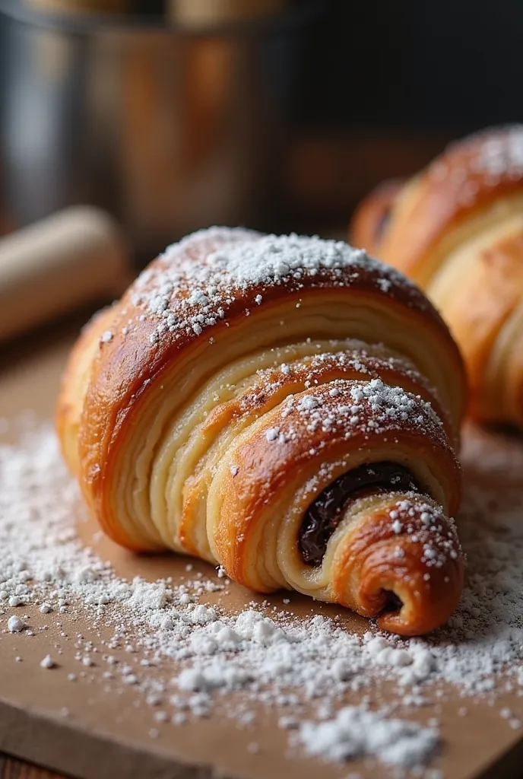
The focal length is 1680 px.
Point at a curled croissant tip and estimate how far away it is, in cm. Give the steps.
Pixel: (414, 598)
Opposite edges: (362, 602), (461, 587)
Size in the image = sqrt((461 - 362)^2 + (602 - 587)^2) = 100 px
Physical size ≈ 2.0 cm
Distance from the camera = focal length * physical size / size in the image = 1680 * 2.0 / 100 = 33.6 cm
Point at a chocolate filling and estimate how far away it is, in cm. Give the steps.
Pixel: (343, 498)
Opposite edges: (298, 542), (396, 464)
Size in the image = sqrt((396 - 298)^2 + (542 - 464)^2) = 125 px
Physical size ≈ 2.6 cm
Distance from the camera = focal length * physical size / size in the image = 1680 * 2.6 / 125 = 34.9 cm
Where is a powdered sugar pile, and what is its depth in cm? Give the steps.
Pixel: (369, 739)
Opposite edges: (299, 732), (436, 743)
Size in the image = sqrt((436 - 299)^2 + (743 - 732)^2) = 137 px
Physical size ≈ 2.6 cm
Distance from the camera = focal length * physical size / size in the image = 1680 * 2.6 / 137 = 31.9 cm
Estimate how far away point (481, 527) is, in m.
0.388
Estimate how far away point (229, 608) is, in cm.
35.6
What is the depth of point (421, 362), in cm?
38.6
